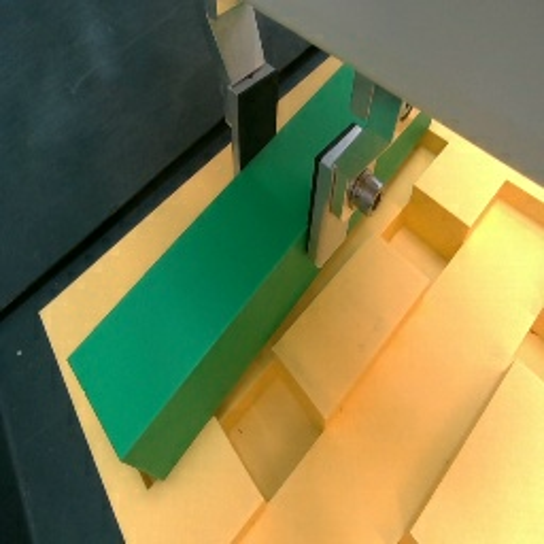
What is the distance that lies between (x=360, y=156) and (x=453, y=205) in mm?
91

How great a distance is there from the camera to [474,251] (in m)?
0.167

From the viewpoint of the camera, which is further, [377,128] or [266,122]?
[266,122]

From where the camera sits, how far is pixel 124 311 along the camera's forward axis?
11.4 centimetres

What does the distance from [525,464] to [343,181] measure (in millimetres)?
101

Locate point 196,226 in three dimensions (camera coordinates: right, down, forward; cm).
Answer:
(-2.6, -1.4, 12.7)

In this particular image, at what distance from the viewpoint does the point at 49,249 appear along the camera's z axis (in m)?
0.251

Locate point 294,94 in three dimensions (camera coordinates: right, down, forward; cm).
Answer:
(1.9, -9.1, 22.4)

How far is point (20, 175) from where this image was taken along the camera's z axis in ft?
0.790

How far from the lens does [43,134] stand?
0.803ft

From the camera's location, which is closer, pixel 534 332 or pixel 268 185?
pixel 268 185

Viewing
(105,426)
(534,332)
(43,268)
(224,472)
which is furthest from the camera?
(43,268)

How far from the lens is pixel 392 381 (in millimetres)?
146

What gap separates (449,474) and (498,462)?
18 mm

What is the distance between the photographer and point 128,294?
11.7 cm

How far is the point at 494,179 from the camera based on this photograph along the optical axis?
0.173m

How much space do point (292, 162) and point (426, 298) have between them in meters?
0.082

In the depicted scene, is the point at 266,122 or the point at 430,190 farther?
the point at 430,190

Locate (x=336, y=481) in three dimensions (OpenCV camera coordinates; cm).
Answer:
(2.8, 6.2, 13.2)

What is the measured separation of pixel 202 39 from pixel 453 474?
0.293 metres

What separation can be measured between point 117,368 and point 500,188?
192 mm

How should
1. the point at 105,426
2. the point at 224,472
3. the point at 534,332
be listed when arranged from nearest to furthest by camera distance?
the point at 105,426 < the point at 224,472 < the point at 534,332

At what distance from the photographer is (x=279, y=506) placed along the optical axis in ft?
0.429
